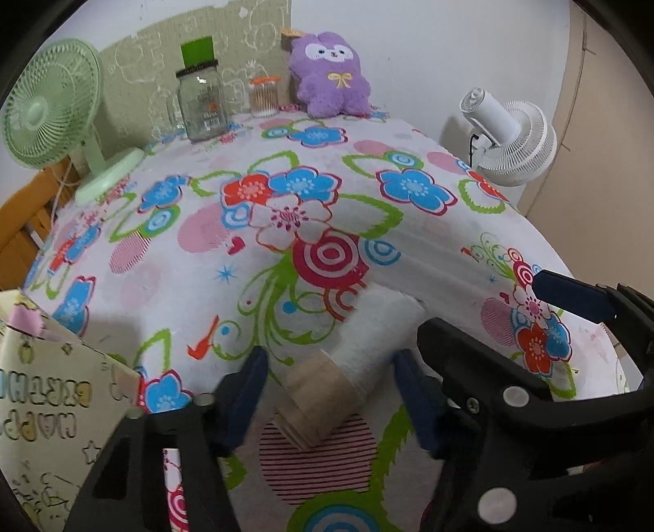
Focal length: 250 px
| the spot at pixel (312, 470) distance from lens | 9.8 cm |
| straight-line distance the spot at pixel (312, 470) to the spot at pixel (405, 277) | 13.2 cm |
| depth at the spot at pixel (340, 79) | 32.8 cm |
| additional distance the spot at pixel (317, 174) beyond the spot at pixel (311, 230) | 5.2 cm |
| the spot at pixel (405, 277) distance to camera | 16.6 cm |
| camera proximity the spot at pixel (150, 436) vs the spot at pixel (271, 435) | The spot at pixel (150, 436) |
